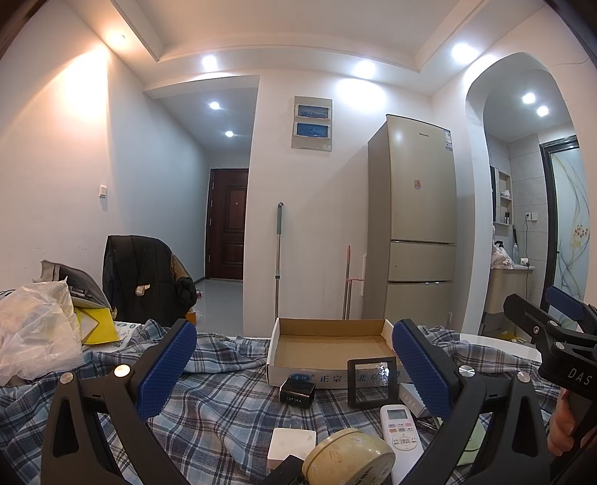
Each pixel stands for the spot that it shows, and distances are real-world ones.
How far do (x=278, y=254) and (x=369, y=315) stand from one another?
32.02 inches

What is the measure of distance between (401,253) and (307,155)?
3.369ft

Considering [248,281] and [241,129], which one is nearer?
[248,281]

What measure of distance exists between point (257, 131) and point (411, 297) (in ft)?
5.483

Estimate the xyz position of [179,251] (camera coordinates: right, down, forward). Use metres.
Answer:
(-1.765, 0.115, 3.172)

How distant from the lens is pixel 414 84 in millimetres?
1685

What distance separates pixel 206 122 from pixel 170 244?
176.7 cm

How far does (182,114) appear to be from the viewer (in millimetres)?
2484

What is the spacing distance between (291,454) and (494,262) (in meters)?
2.061

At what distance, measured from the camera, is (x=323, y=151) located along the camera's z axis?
1.771 metres

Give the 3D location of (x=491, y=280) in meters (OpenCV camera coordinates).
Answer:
(1.594, 0.291, 1.445)

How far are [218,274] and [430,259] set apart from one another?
386.6cm

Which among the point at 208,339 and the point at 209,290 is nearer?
the point at 208,339

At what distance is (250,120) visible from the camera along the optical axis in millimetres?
2803

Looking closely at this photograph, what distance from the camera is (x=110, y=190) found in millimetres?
1533

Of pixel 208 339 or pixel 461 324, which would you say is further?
pixel 461 324

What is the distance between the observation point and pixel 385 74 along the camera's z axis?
1652mm

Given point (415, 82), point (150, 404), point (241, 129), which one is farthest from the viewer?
point (241, 129)

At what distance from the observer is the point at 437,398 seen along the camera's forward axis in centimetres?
6.0

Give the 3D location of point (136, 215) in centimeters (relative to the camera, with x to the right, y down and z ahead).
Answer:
(-168.0, -29.4, 201.5)

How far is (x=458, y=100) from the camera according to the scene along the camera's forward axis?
1.399 meters

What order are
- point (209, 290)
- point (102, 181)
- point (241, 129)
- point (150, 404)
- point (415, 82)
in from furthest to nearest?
point (209, 290) > point (241, 129) > point (415, 82) > point (102, 181) > point (150, 404)

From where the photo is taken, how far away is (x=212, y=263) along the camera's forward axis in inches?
170.33
